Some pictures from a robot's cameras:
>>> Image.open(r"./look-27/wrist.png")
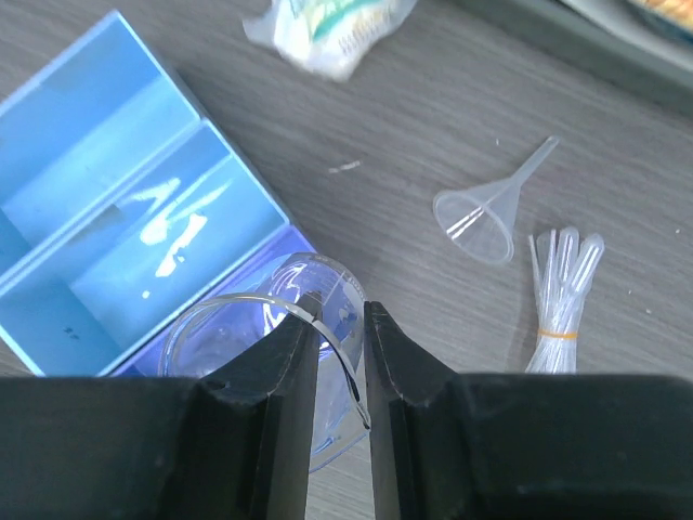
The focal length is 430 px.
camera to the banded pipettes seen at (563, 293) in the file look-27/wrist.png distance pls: 28.7 centimetres.
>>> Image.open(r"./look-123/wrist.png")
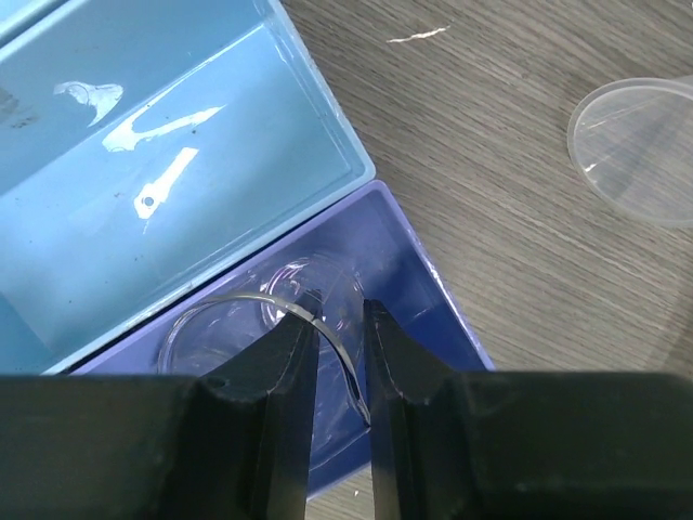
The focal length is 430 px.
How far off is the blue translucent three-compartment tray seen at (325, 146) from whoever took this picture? 17.3 centimetres.
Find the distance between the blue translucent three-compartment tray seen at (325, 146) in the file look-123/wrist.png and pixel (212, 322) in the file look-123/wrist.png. 8.8 centimetres.
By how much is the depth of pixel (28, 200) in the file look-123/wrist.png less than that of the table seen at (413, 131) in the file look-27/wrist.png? 13.3 centimetres.
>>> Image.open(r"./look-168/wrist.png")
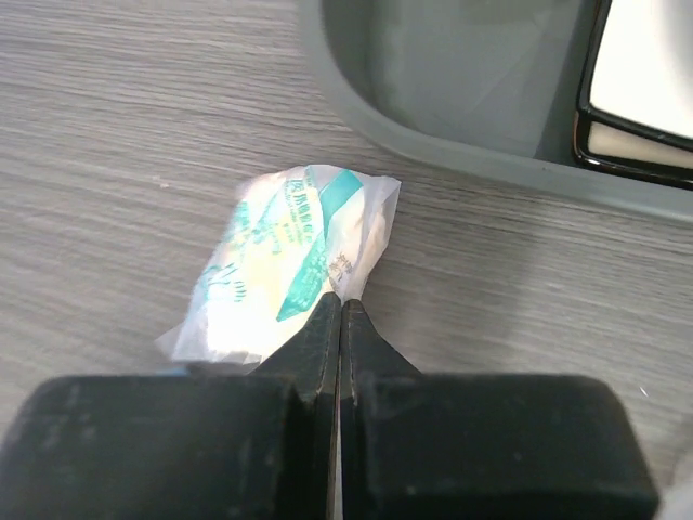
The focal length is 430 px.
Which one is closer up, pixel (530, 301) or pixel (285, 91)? Pixel (530, 301).
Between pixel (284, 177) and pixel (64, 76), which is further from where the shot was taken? Pixel (64, 76).
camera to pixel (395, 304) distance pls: 19.2 centimetres.
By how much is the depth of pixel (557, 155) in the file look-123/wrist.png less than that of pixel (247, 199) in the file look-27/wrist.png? 12.0 centimetres.
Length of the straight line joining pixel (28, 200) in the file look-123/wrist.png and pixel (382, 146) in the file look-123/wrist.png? 14.9 centimetres.
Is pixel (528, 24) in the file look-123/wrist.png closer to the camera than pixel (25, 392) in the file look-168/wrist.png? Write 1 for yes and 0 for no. 1
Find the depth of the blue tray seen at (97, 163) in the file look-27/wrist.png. 29.6 centimetres.
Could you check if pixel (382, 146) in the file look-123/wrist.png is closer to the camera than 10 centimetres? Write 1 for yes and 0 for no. 0
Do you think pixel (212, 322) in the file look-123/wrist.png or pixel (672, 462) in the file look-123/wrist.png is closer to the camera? Pixel (672, 462) in the file look-123/wrist.png.
